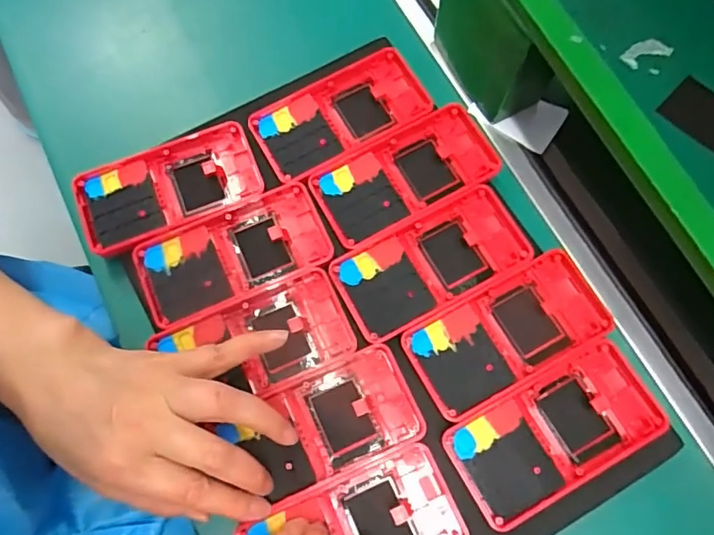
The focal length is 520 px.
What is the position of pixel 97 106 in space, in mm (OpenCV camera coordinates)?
(-514, -319, 1015)

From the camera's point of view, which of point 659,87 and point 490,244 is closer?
point 659,87

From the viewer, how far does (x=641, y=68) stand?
0.291m

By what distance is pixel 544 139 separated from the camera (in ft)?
1.288

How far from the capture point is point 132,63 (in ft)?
3.081

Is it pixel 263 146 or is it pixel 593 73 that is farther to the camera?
pixel 263 146

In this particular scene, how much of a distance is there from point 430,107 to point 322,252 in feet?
0.430

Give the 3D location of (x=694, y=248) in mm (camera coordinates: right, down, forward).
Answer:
(166, -9, 262)

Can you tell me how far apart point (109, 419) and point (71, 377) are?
40 millimetres

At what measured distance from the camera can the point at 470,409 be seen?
1.017 ft

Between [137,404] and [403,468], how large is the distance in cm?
15.3

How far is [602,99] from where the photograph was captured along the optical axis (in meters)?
0.286

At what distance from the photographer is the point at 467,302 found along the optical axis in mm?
330

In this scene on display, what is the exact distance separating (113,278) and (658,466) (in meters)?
0.368

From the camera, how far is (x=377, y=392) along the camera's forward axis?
318mm

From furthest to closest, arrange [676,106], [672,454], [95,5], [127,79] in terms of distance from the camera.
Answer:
[127,79] → [95,5] → [672,454] → [676,106]

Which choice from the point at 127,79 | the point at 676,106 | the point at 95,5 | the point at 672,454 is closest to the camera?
the point at 676,106

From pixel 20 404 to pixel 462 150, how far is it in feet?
1.046

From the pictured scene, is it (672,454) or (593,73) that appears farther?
(672,454)

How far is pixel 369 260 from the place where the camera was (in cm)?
34.1

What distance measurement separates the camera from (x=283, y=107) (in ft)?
1.230

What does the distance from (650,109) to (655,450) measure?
0.650ft

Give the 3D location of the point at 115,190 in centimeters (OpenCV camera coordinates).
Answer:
(-16.7, -5.3, 35.4)
